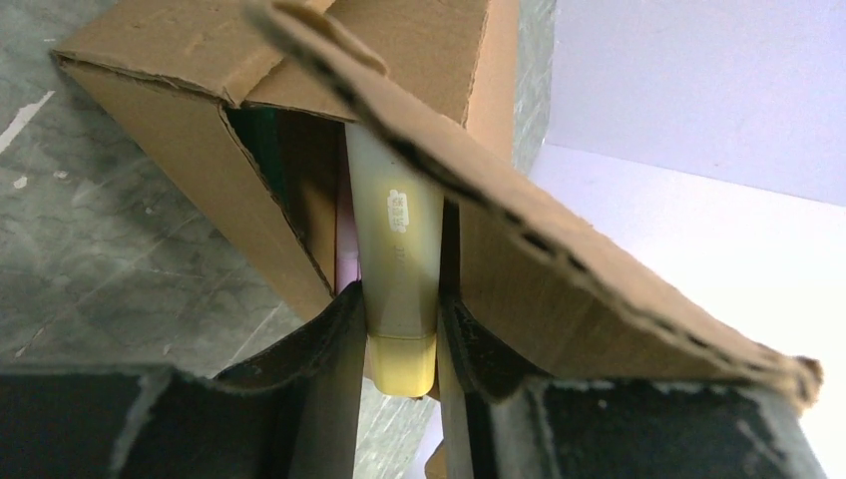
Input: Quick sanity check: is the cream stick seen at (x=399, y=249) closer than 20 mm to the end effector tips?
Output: no
